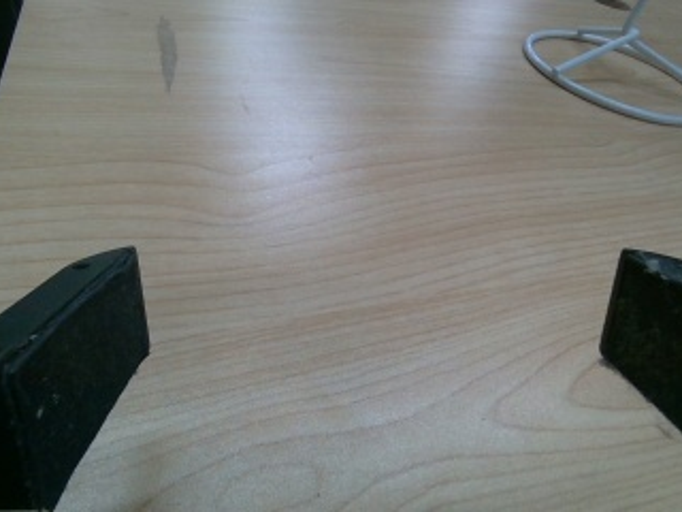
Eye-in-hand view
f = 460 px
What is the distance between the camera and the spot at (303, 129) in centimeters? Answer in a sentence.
The distance from the camera to the spot at (303, 129) is 21.8 cm.
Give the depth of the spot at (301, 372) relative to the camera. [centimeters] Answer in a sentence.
The estimated depth of the spot at (301, 372) from the camera is 13.2 cm.
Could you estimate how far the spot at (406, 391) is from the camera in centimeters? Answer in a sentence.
Looking through the camera, the spot at (406, 391) is about 13.5 cm away.
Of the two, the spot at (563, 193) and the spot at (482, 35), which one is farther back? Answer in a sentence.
Between the spot at (563, 193) and the spot at (482, 35), the one lying at greater depth is the spot at (482, 35).
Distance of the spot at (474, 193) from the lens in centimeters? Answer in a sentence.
The spot at (474, 193) sits 21.0 cm from the camera.
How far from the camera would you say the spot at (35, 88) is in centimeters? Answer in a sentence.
Relative to the camera, the spot at (35, 88) sits at a depth of 20.0 cm.
